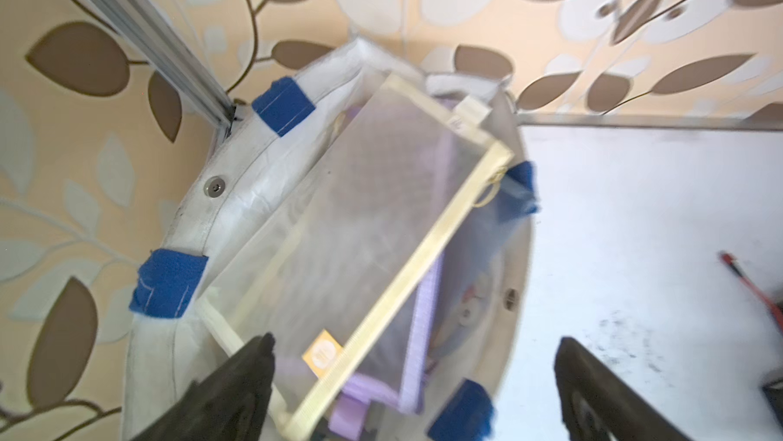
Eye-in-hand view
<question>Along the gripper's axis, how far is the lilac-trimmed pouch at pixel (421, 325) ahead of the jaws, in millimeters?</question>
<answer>~72 millimeters.</answer>
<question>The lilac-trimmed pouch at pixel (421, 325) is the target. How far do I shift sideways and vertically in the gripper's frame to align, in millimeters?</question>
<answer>4 millimeters right; 76 millimeters down.</answer>
